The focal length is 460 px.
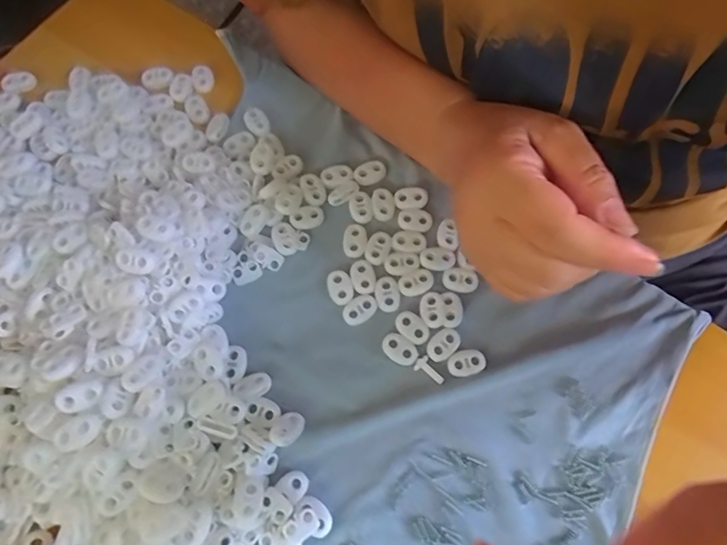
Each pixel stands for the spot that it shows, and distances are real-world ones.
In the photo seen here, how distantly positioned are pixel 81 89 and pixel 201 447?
0.26 metres

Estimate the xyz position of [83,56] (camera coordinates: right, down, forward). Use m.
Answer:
(-0.232, -0.179, 0.385)

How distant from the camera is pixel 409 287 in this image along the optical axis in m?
0.29

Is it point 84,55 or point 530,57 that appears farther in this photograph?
point 84,55

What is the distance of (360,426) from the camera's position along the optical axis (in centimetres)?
26.4

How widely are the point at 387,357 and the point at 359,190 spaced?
0.11m

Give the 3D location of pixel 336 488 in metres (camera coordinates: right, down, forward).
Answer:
(-0.015, 0.120, 0.256)

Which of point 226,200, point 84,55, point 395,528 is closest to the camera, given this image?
point 395,528

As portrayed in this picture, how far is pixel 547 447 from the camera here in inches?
10.36

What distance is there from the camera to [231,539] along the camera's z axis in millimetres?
240

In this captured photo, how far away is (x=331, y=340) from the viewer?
0.28m

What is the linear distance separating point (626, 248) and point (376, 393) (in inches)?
6.08

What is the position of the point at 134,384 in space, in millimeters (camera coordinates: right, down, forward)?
(-120, 59, 243)

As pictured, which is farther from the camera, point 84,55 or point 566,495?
point 84,55

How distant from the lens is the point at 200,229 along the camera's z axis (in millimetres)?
275

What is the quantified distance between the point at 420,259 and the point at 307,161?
0.342 ft

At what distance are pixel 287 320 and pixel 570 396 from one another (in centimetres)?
17.6

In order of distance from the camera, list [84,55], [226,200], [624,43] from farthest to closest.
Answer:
[84,55]
[226,200]
[624,43]

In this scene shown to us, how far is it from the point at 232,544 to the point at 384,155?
0.822 feet

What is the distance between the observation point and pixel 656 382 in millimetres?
271

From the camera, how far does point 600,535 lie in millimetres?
247

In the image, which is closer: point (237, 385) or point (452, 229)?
point (237, 385)

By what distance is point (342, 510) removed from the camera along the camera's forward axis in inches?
9.93
